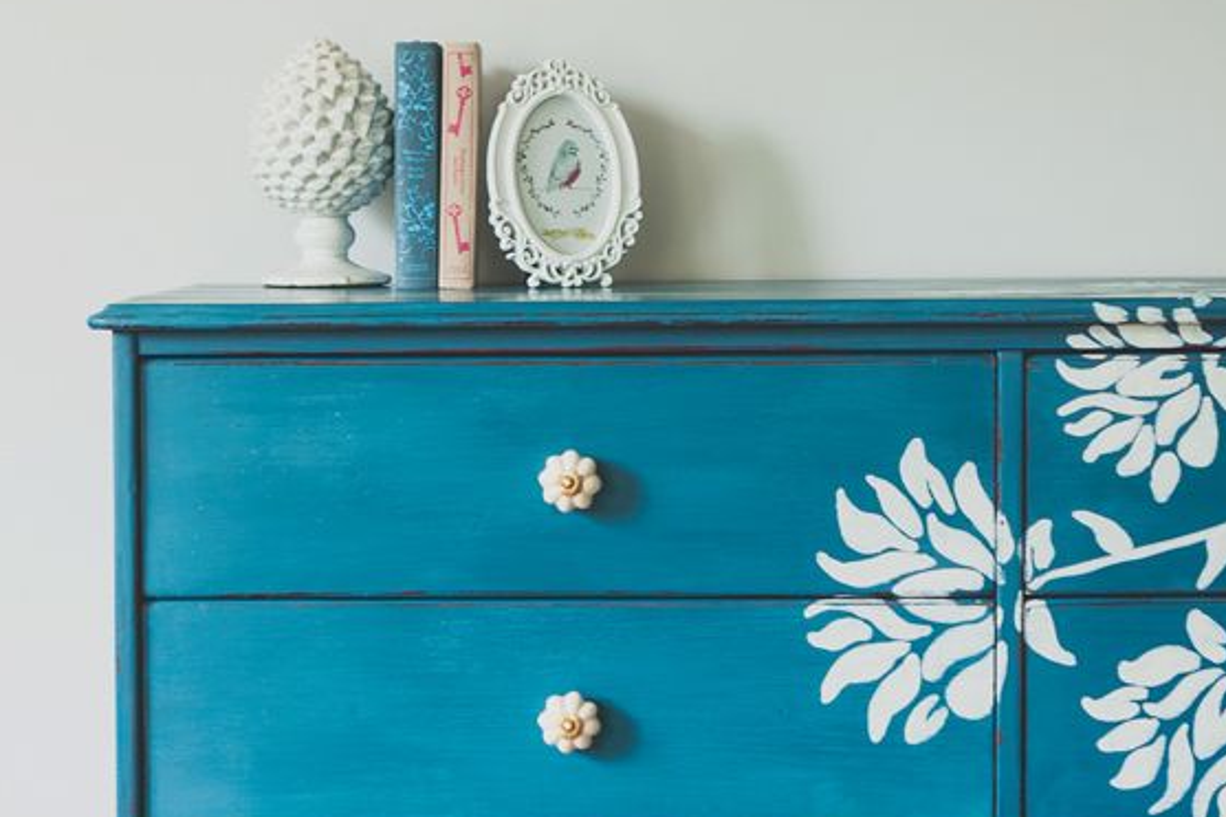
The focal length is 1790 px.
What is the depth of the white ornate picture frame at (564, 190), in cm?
175.9
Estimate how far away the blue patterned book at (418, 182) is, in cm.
172.9
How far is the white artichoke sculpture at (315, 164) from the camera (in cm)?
174.1
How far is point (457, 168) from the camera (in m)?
1.73
